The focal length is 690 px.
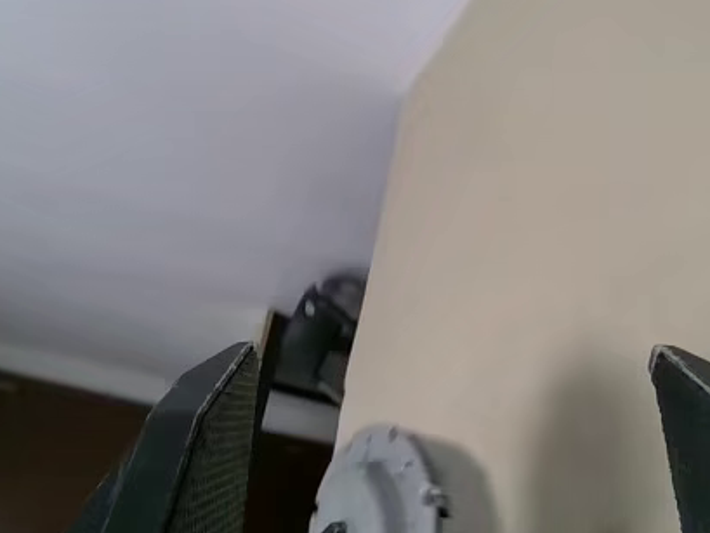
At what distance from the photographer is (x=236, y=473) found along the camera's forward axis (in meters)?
0.090

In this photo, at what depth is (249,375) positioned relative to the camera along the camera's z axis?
10.0cm

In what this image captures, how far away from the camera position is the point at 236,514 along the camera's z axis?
89 mm

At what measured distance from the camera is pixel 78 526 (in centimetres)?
6.9

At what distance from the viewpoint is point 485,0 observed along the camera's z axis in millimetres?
544

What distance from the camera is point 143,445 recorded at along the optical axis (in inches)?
3.04
